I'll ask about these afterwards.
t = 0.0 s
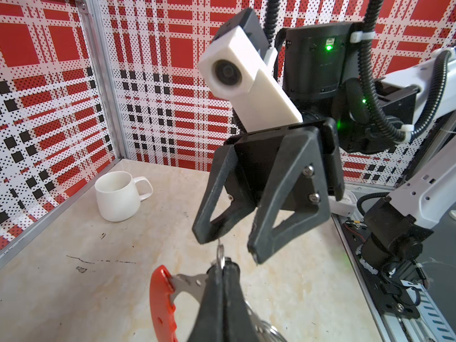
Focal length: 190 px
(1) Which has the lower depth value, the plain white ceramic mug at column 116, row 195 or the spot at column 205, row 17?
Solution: The plain white ceramic mug at column 116, row 195
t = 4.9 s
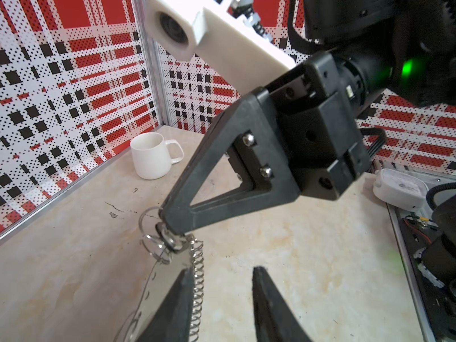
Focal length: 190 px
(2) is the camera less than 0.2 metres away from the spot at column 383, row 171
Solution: No
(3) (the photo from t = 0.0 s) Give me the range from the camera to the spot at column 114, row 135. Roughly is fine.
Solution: Roughly 0.68 metres
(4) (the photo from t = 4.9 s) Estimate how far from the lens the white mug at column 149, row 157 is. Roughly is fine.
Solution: Roughly 0.46 metres
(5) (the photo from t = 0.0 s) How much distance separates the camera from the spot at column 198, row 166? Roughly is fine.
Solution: Roughly 0.74 metres
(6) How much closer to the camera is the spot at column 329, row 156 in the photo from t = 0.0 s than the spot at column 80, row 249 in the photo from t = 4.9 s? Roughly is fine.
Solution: 0.21 metres
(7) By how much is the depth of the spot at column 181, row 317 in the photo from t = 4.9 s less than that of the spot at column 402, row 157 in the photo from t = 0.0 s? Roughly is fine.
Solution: 0.56 metres
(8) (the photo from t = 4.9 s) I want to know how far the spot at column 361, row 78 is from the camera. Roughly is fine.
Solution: Roughly 0.14 metres
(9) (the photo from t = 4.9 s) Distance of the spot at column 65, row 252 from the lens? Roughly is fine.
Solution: Roughly 0.35 metres
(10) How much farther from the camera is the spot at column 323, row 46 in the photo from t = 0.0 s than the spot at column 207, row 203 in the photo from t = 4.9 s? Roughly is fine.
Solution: 0.05 metres
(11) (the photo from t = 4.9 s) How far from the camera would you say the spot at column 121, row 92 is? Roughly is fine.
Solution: Roughly 0.59 metres
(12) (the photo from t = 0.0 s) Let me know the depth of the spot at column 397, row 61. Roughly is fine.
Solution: Roughly 0.50 metres
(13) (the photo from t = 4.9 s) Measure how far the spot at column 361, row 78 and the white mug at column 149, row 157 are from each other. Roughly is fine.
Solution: Roughly 0.43 metres
